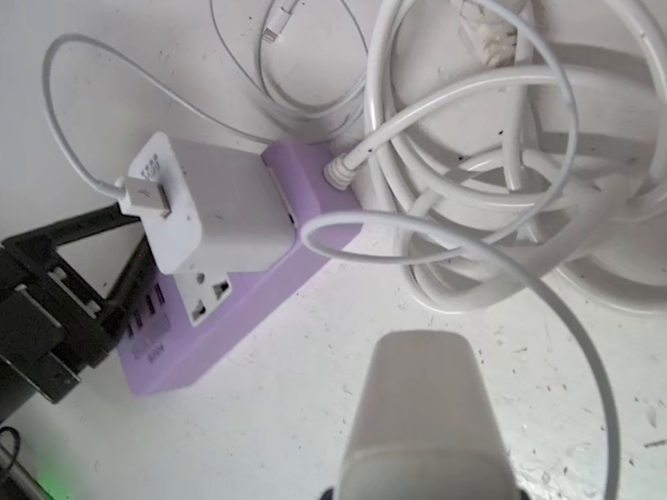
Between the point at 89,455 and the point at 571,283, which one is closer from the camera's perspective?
the point at 571,283

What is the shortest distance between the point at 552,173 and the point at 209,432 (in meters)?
0.236

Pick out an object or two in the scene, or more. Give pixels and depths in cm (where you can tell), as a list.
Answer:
- white plug (421, 402)
- purple power strip (246, 312): 27.3 cm
- white USB charger (205, 206): 21.5 cm

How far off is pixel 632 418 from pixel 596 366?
21mm

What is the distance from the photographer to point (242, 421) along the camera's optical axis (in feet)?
1.005

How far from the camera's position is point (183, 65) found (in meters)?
0.344

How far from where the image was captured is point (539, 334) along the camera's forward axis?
203 mm

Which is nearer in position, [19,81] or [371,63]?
[371,63]

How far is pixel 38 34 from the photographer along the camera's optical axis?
456 millimetres

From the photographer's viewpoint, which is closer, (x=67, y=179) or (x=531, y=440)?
(x=531, y=440)

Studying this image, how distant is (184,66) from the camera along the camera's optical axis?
1.126 feet

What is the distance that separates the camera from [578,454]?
0.193m

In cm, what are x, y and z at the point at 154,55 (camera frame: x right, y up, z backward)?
(-11.1, 12.0, -36.2)

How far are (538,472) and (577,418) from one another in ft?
0.087

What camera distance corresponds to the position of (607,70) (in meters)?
0.185

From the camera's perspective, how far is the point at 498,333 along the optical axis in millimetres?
214

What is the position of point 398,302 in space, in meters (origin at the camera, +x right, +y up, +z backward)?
(0.032, -0.022, -0.244)
